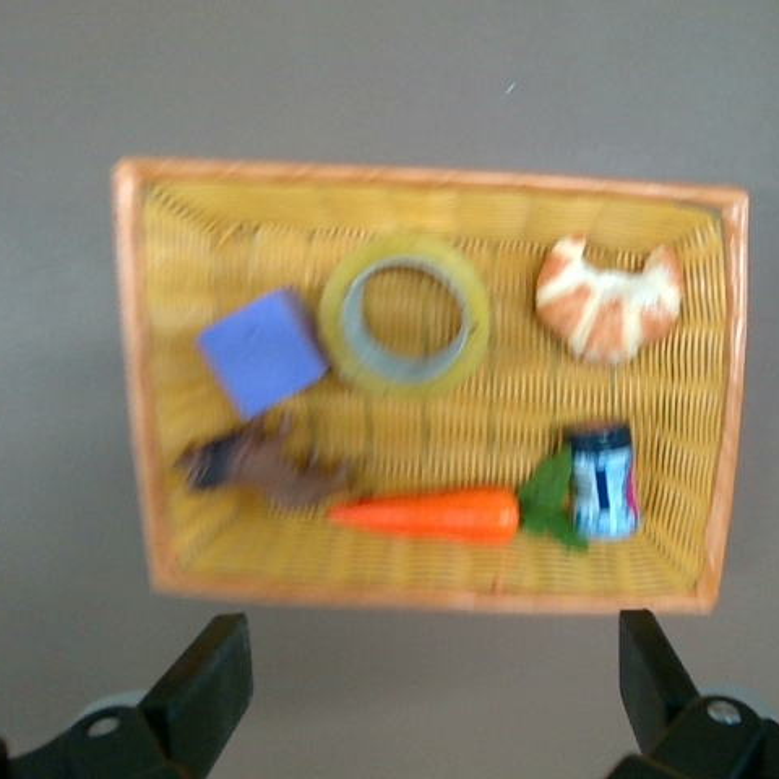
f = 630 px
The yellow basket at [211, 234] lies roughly 35.6 centimeters from the fingertips.
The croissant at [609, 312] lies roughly 30.0 centimeters from the fingertips.
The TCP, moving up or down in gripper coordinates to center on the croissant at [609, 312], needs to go 8.3 centimeters up.
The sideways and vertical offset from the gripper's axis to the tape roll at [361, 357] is 6.6 centimeters to the left and 5.2 centimeters up.
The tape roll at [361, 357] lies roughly 28.3 centimeters from the fingertips.
